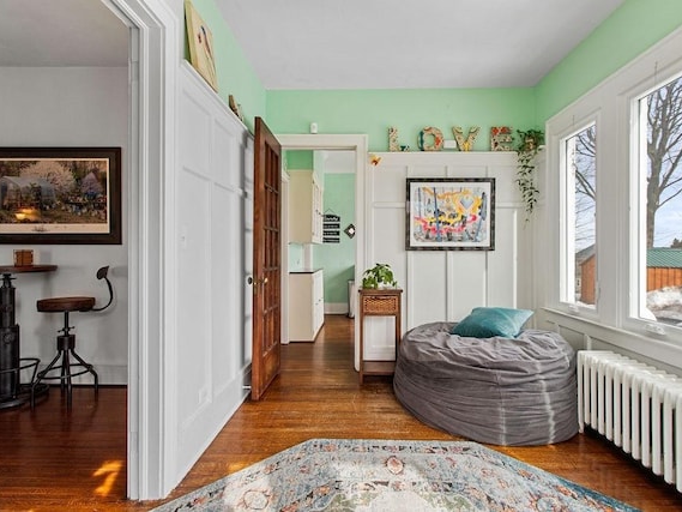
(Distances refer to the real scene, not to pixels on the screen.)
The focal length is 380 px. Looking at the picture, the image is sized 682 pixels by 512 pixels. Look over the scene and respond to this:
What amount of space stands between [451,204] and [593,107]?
1.38 meters

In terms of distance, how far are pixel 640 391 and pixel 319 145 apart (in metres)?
3.17

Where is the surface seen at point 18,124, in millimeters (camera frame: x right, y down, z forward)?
(-2818, -1155, 3455)

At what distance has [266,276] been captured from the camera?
3.28m

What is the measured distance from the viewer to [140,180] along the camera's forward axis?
184cm

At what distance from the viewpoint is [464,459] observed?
2.12 meters

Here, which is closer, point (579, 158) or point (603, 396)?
point (603, 396)

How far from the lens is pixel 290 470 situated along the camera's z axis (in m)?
2.04

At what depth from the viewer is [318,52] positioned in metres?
3.11

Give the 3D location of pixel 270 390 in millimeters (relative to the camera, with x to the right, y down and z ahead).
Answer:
(-601, 1150, 3283)

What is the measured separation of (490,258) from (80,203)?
383cm

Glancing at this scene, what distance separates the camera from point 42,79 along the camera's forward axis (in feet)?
11.3

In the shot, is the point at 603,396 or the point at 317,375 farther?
the point at 317,375

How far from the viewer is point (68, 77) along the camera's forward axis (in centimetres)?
346

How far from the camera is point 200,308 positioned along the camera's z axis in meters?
2.33

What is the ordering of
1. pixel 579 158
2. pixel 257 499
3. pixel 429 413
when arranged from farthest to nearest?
pixel 579 158, pixel 429 413, pixel 257 499

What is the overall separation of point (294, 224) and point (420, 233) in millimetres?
2077

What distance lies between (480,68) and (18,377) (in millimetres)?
4636

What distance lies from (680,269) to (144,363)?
284cm

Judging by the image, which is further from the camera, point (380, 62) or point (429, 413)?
point (380, 62)

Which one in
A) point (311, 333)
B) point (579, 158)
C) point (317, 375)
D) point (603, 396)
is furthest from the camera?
point (311, 333)

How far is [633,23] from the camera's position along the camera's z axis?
7.62 feet

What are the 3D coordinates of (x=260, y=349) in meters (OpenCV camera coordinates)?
(-0.64, 0.75, 3.07)
